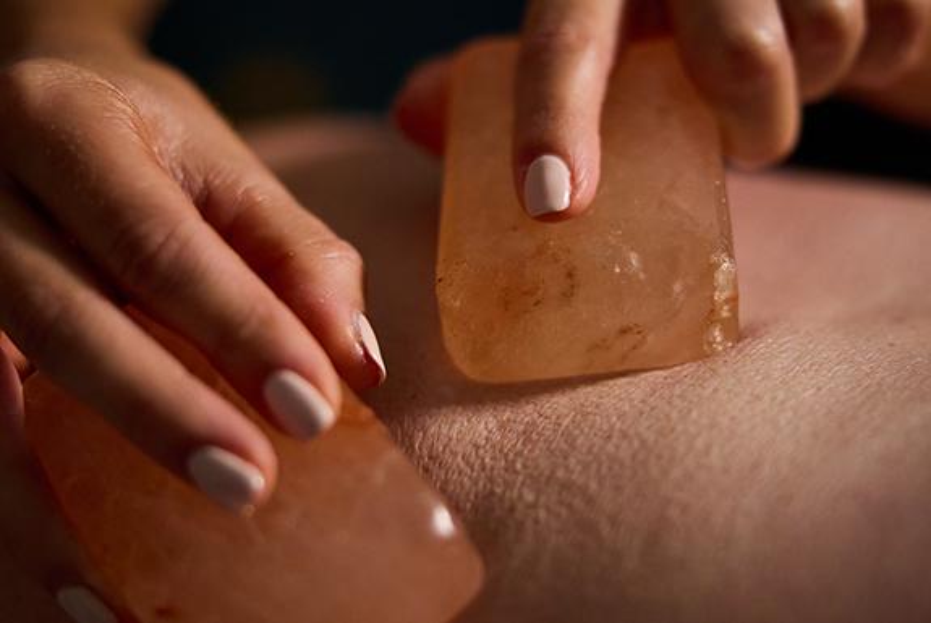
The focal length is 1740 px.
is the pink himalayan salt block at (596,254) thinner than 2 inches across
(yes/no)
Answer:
no
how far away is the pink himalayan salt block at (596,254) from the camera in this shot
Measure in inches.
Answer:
13.9 inches
